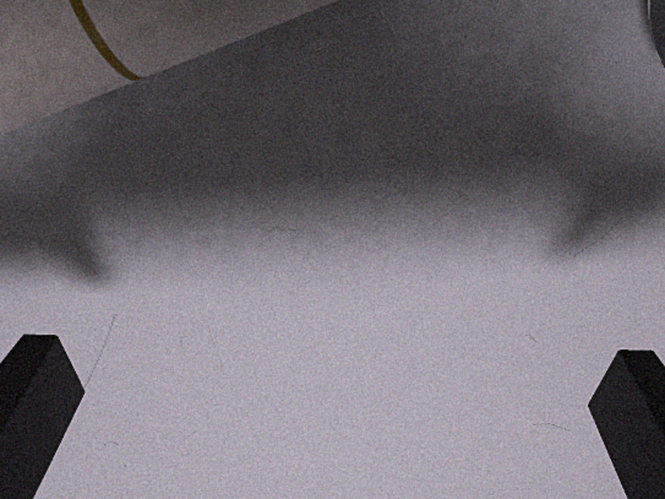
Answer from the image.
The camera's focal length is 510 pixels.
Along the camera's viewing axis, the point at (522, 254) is 12 cm out.
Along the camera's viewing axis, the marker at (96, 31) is 7 cm out.
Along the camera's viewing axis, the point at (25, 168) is 10 cm out.
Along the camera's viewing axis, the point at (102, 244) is 11 cm out.
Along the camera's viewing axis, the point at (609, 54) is 10 cm out.
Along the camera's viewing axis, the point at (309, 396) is 15 cm out.
